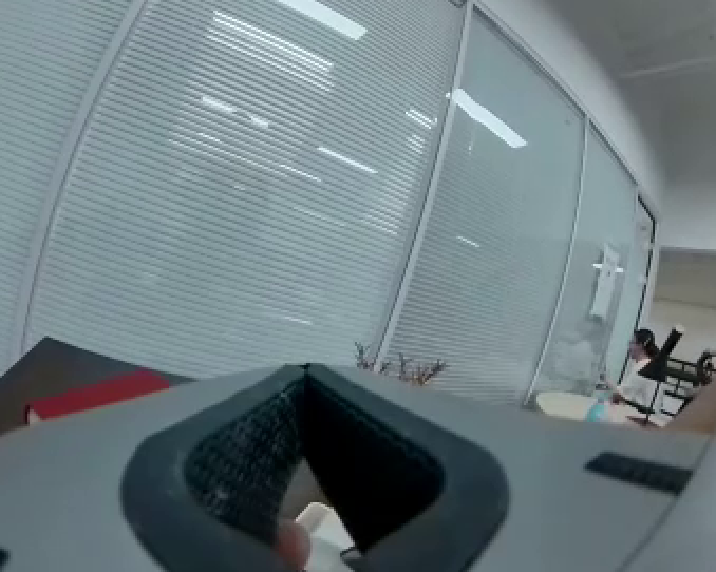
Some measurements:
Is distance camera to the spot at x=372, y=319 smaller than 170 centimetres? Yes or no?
Yes.
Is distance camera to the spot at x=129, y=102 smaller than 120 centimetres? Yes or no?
Yes.
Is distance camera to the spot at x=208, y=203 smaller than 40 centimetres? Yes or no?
No.
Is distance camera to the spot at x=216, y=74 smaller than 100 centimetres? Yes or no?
Yes.
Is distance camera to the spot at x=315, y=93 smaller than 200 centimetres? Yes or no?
Yes.
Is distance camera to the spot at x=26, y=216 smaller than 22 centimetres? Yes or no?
No.
